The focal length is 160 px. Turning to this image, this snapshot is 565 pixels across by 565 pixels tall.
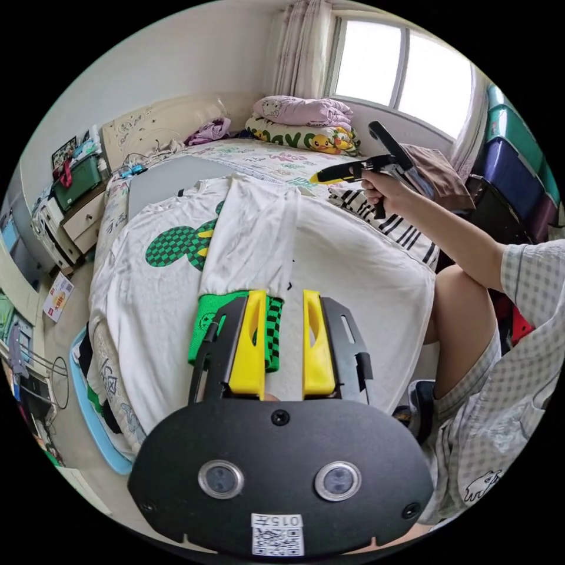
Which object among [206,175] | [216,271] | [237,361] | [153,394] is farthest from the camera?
[206,175]

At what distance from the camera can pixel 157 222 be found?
1.291 ft

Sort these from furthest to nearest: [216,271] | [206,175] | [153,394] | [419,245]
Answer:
1. [206,175]
2. [419,245]
3. [216,271]
4. [153,394]

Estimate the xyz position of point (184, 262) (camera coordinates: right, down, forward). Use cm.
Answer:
(-21.1, -5.3, 30.8)

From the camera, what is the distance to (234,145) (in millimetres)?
1154

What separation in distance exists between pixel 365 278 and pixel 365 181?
19.5 centimetres

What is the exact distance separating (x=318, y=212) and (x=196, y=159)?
1.09 meters

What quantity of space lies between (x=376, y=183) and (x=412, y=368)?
1.134ft

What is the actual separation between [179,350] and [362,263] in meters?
0.38

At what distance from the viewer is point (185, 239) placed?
351 millimetres

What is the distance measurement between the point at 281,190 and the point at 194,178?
461mm

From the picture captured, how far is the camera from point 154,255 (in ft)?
1.04

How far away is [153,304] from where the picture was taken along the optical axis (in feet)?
0.82

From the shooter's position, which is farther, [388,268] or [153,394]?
[388,268]

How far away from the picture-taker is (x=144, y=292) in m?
0.26

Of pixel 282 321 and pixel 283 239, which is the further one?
pixel 283 239

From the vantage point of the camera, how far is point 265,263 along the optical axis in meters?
0.32

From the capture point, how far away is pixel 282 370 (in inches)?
8.18

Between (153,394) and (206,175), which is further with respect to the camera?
(206,175)

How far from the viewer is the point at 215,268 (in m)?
0.29

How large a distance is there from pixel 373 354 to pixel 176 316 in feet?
1.08

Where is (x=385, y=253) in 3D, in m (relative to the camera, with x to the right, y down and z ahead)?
(0.251, -0.085, 0.363)

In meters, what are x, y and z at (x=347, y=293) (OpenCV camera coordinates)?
(0.115, 0.012, 0.290)
